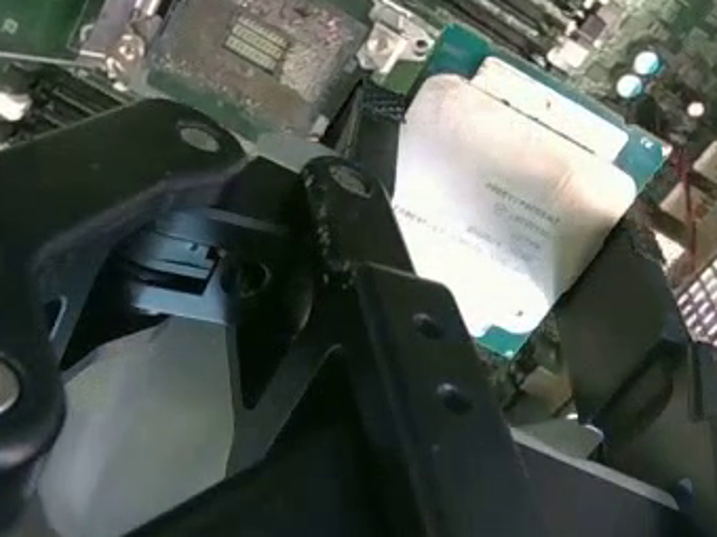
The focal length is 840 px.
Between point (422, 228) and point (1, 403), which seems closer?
point (1, 403)

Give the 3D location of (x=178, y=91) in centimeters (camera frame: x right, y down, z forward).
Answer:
(-6.2, -6.1, 29.3)

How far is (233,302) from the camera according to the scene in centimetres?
11.2

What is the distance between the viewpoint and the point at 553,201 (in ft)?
0.481

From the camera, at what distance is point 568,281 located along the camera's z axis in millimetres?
155

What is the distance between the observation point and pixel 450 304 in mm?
95

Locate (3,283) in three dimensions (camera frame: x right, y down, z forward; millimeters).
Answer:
(-31, 1, 76)

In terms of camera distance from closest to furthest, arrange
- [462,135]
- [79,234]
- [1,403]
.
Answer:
[1,403]
[79,234]
[462,135]

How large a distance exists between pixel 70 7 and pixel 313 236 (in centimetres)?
21.6

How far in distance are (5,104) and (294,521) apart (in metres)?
0.250

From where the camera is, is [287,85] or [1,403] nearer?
[1,403]

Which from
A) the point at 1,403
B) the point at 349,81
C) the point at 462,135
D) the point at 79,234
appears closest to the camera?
the point at 1,403

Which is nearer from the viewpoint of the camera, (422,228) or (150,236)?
(150,236)

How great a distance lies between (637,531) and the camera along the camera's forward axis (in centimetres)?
8.7

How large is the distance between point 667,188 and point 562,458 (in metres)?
0.219

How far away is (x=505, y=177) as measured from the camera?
145 millimetres

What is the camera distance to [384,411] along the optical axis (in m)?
0.079

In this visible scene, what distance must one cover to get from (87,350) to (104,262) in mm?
11

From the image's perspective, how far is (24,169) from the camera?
0.298 ft

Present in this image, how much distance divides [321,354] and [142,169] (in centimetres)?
3.0

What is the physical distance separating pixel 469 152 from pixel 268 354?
5.5cm

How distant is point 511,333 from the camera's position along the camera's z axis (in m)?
0.163

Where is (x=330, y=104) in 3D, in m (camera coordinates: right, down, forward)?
(-0.009, -0.057, 0.291)
